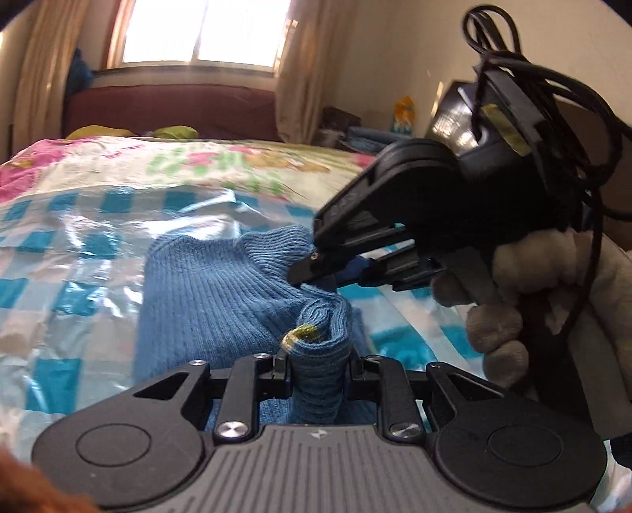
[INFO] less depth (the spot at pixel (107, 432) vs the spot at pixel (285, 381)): the spot at pixel (107, 432)
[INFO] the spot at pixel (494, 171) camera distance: 0.096 m
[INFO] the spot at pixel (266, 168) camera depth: 0.767 m
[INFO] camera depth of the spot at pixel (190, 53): 1.641 m
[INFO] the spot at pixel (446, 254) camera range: 0.130 m
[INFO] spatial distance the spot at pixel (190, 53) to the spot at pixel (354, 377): 2.536 m
